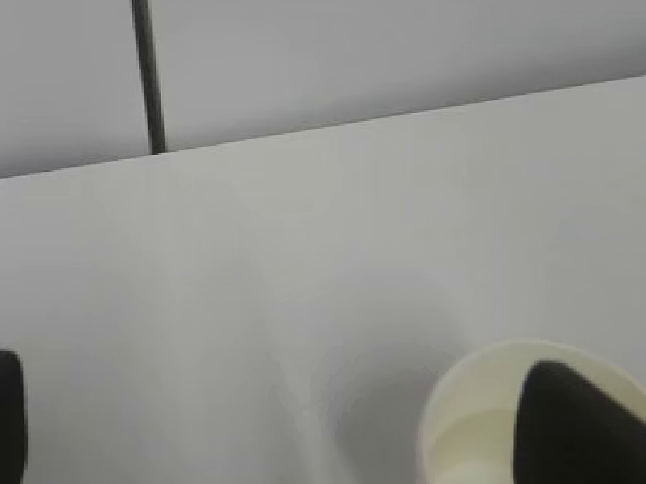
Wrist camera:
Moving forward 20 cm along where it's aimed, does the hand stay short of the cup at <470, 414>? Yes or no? no
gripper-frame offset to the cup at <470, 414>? right by 2.4 in, then down by 2.9 in, then forward by 3.8 in
